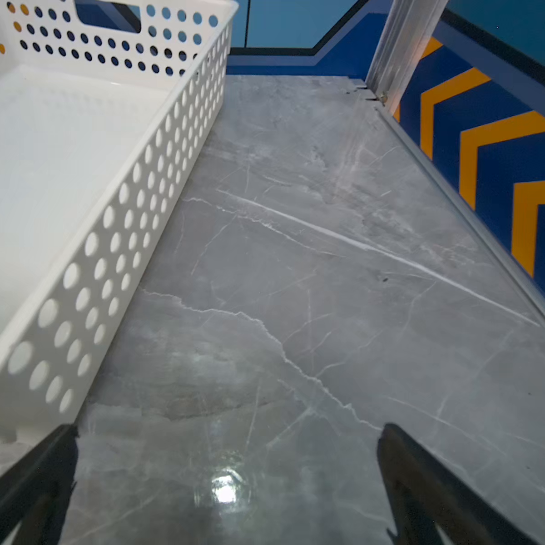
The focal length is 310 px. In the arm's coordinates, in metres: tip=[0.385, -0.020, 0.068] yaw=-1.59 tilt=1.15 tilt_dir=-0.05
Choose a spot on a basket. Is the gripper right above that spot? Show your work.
Basket: pixel (5, 131)
Spot straight below the gripper: (222, 469)
Gap right in the image ≈ -0.190 m
Gap up in the image ≈ 0.226 m
Image right, in the arm's axes = (cos(yaw), sin(yaw)) = (cos(-1.59), sin(-1.59)) = (-0.019, -1.000)
Image up, in the arm's axes = (-sin(yaw), cos(yaw)) = (1.000, -0.019)
Move = gap right × image right + gap up × image up = -0.190 × (-0.019, -1.000) + 0.226 × (1.000, -0.019) = (0.230, 0.186) m
Target = tip + move = (0.385, -0.020) + (0.230, 0.186) = (0.615, 0.166) m
Length of the move = √(0.230² + 0.186²) = 0.296 m
Lined up (within 0.02 m)? 0.296 ≥ 0.02, so no
